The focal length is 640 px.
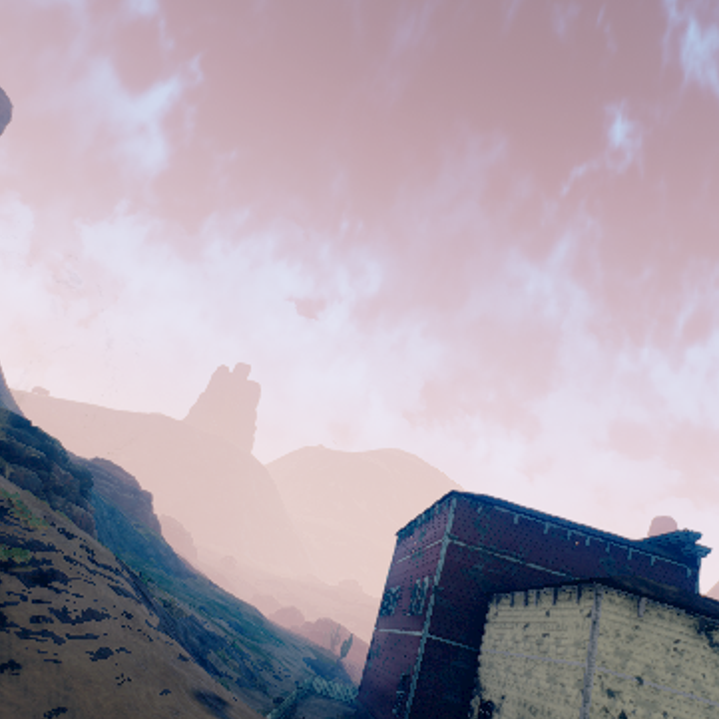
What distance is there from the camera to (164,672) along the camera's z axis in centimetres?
1649

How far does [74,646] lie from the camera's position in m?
15.5

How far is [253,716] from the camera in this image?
57.1 feet

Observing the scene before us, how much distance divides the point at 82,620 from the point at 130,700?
10.6 feet

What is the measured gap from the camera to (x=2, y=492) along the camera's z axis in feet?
68.4

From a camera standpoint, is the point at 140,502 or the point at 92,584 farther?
the point at 140,502

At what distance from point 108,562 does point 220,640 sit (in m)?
21.7

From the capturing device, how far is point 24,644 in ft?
48.5

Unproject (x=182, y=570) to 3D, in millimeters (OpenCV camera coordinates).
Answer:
(-17731, 21404, 67078)

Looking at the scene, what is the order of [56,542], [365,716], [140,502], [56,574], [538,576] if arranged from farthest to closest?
[140,502] > [365,716] > [538,576] > [56,542] > [56,574]

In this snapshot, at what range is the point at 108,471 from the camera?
7954cm

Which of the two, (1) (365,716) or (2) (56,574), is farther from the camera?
(1) (365,716)

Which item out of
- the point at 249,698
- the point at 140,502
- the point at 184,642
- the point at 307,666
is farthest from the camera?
the point at 140,502

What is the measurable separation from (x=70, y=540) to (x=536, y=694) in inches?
600

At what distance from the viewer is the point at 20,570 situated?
1750cm

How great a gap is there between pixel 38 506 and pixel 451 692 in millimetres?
17488

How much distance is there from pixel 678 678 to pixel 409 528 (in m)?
24.1

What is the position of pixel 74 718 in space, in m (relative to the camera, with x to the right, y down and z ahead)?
(-5.45, 6.92, 13.00)

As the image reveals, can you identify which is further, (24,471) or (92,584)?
(24,471)

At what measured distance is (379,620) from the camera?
4108 centimetres

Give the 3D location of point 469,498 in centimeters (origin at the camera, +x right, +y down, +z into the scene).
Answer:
(519, 642, 2953)

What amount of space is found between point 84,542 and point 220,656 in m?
19.0

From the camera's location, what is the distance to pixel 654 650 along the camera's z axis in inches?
666
